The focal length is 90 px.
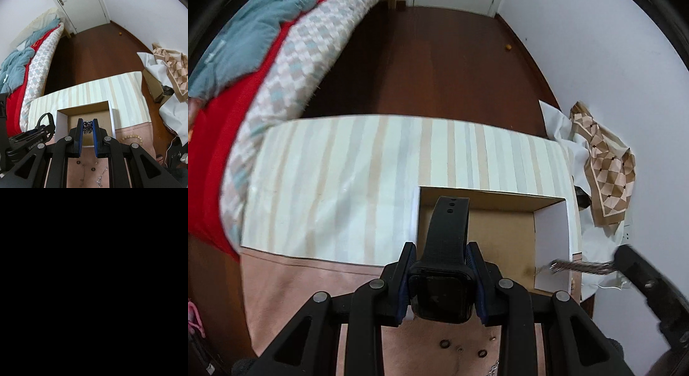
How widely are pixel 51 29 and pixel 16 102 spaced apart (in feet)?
4.661

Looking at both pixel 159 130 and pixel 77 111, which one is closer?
pixel 77 111

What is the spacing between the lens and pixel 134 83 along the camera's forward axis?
1.048 ft

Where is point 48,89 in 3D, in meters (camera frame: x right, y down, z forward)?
(-0.611, -0.063, 1.097)

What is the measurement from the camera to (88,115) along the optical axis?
31.0 cm

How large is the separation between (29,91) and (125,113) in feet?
1.882

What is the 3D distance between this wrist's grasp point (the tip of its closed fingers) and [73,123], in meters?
0.207

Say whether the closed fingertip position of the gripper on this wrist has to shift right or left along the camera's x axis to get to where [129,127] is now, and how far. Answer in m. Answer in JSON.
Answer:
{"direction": "right", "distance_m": 0.122}

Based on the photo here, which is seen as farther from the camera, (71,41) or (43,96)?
(71,41)

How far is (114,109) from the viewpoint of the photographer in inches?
11.61

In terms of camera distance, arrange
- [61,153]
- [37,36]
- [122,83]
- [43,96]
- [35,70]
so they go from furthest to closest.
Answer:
1. [37,36]
2. [35,70]
3. [43,96]
4. [122,83]
5. [61,153]

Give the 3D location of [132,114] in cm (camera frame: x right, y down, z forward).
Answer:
(12.9, 6.5, 26.9)

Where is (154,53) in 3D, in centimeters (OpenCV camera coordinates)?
(52.1, -35.0, 56.9)

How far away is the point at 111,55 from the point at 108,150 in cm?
114.3

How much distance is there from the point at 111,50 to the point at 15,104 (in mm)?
1230

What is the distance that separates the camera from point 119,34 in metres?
1.264

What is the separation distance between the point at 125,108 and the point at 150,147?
0.524ft

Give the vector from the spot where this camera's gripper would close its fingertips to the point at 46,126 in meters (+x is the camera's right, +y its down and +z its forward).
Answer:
(-0.094, 0.028, 0.038)

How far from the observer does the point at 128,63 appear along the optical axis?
929 mm

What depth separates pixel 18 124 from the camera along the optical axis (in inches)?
13.62

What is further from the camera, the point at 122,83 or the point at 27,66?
the point at 27,66

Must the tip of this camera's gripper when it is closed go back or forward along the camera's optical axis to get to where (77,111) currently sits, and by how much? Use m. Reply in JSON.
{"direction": "forward", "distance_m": 0.167}

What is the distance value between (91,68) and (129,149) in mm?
1045

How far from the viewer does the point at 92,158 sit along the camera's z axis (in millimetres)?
236

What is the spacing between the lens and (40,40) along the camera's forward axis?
1.019 meters

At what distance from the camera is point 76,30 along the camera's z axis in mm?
1737

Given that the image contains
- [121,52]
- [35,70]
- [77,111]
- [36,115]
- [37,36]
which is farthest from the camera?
[37,36]
